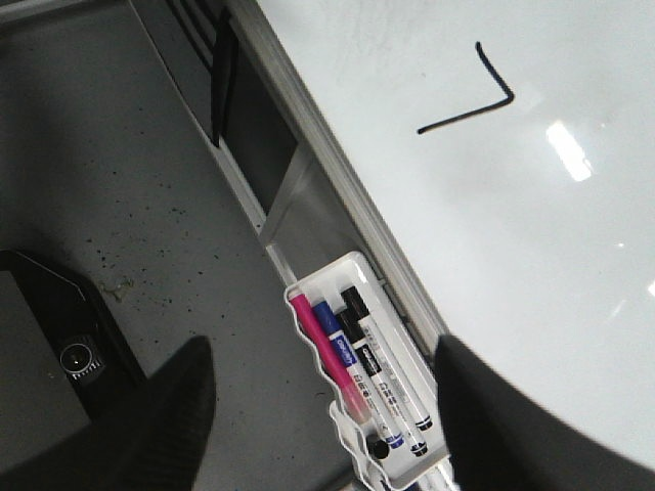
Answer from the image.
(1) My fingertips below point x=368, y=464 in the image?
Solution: No
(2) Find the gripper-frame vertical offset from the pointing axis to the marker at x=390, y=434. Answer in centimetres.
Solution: Down 24.6 centimetres
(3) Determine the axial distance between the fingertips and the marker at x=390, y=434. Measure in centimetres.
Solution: 25.1 centimetres
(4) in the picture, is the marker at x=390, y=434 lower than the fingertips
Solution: Yes
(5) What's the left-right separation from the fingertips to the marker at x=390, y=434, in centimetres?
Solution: Right 5.4 centimetres
